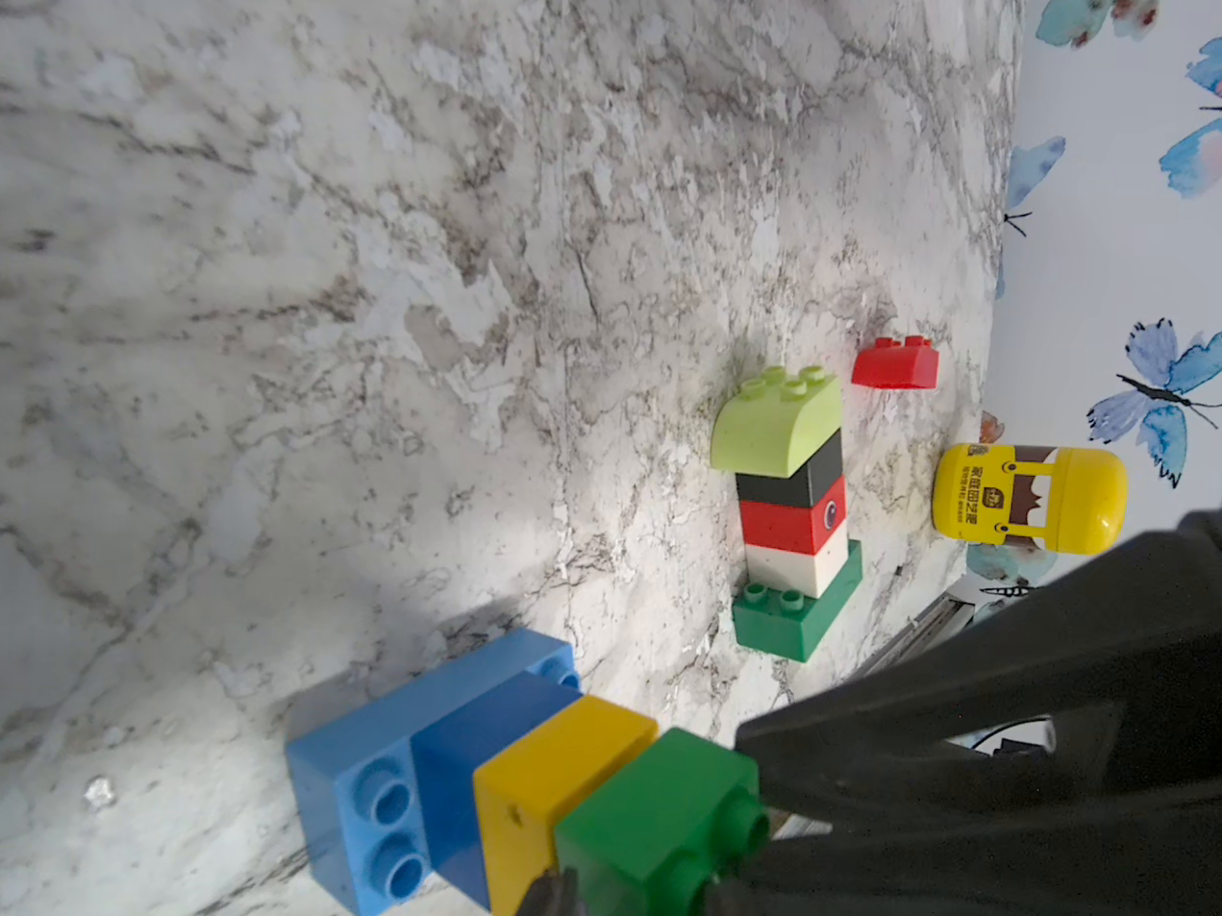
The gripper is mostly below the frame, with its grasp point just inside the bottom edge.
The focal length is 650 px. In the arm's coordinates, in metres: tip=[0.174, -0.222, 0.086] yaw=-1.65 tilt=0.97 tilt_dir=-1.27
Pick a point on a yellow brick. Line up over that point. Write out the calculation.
Yellow brick: pixel (538, 779)
Where the gripper would land: (489, 827)
Error right in the picture: about 0.004 m
Error up in the picture: about 0.009 m
Picture right, in the arm's axes = (cos(yaw), sin(yaw)) = (cos(-1.65), sin(-1.65)) = (-0.079, -0.997)
Picture up, in the arm's axes = (-sin(yaw), cos(yaw)) = (0.997, -0.079)
Move = error right * picture right + error up * picture up = 0.004 * (-0.079, -0.997) + 0.009 * (0.997, -0.079) = (0.009, -0.005) m
Target = tip + move = (0.174, -0.222) + (0.009, -0.005) = (0.183, -0.227) m
Distance to move = sqrt(0.009^2 + (-0.005)^2) = 0.010 m
Already lined up (within 0.02 m)? 0.010 < 0.02, so yes
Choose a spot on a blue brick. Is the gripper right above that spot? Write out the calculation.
Blue brick: pixel (493, 720)
Where the gripper would land: (489, 827)
Error right in the picture: about 0.014 m
Error up in the picture: about 0.010 m
Picture right, in the arm's axes = (cos(yaw), sin(yaw)) = (cos(-1.65), sin(-1.65)) = (-0.079, -0.997)
Picture up, in the arm's axes = (-sin(yaw), cos(yaw)) = (0.997, -0.079)
Move = error right * picture right + error up * picture up = 0.014 * (-0.079, -0.997) + 0.010 * (0.997, -0.079) = (0.009, -0.015) m
Target = tip + move = (0.174, -0.222) + (0.009, -0.015) = (0.183, -0.237) m
Distance to move = sqrt(0.009^2 + (-0.015)^2) = 0.017 m
Lined up (within 0.02 m)? 0.017 < 0.02, so yes
